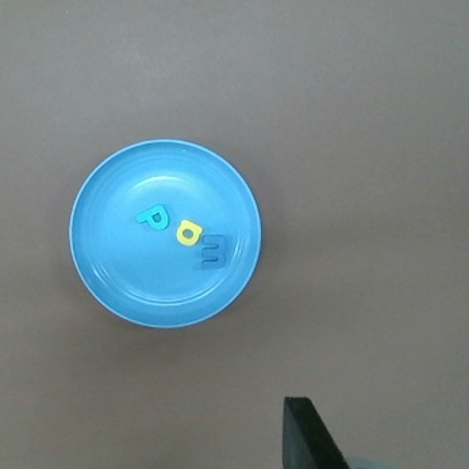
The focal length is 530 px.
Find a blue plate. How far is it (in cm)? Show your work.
Location: (164, 225)
Endpoints: (70, 233), (260, 233)
Apparent size = 260 - 70 = 190 px
Actual size ≈ 19.6 cm
Distance from the camera = focal length * actual size / apparent size = 530 * 19.6 / 190 = 54.7 cm
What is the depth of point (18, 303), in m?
0.578
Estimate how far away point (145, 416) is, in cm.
59.1
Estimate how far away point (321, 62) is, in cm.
53.9
